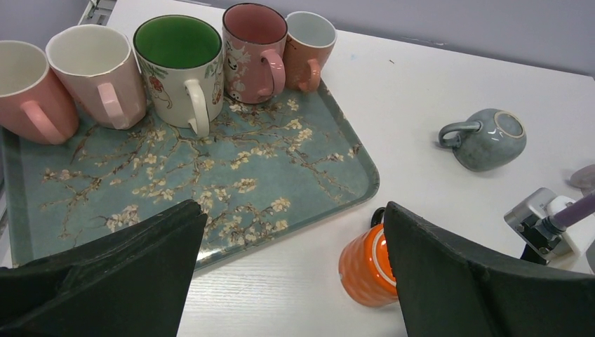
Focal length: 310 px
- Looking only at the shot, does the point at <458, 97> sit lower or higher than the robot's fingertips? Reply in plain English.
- The point at <458, 97> is higher in the shot.
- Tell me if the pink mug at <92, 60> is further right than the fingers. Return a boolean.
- False
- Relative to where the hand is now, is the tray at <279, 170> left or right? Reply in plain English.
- That's left.
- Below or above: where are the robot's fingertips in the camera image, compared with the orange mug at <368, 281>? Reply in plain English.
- In the camera image, the robot's fingertips are above the orange mug at <368, 281>.
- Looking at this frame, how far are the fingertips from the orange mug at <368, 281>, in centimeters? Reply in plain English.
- 22 centimeters.
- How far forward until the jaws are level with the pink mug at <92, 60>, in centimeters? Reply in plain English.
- 25 centimeters.
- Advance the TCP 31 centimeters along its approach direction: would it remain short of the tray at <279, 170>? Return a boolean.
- False
